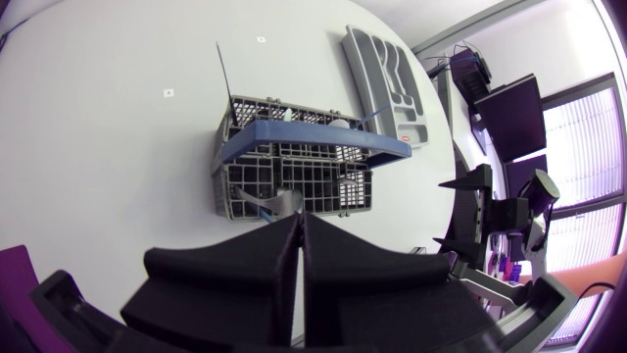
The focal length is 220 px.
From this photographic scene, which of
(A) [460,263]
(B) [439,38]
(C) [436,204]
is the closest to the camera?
(A) [460,263]

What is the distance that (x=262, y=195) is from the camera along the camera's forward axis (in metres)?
0.244

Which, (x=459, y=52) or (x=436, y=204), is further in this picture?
(x=459, y=52)

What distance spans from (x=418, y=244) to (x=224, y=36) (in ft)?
2.463

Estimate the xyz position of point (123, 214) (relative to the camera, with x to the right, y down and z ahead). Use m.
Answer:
(-0.272, 0.082, 0.246)

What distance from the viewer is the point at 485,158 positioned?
4.007ft

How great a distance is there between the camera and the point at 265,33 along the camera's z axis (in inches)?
17.43

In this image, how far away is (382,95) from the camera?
1.839 ft

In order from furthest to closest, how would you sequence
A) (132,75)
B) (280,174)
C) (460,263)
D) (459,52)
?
(459,52)
(460,263)
(132,75)
(280,174)

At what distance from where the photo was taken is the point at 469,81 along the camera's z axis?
1.034m

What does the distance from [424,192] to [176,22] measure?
816mm

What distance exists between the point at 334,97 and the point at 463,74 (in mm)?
1107

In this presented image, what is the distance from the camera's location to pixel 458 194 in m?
2.016

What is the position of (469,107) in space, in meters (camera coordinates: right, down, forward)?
(1.136, -0.360, 1.185)

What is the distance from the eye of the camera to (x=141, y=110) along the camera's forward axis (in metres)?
0.287

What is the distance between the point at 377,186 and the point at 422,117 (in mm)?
314

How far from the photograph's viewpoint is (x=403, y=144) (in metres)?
0.251

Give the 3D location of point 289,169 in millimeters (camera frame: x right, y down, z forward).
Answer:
(-18, 11, 272)

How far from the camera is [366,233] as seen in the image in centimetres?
47.5

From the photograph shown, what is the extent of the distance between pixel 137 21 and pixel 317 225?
0.509 m

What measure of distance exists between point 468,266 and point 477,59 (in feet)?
4.392

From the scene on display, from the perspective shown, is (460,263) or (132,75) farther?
(460,263)

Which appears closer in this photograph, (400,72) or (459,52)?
(400,72)
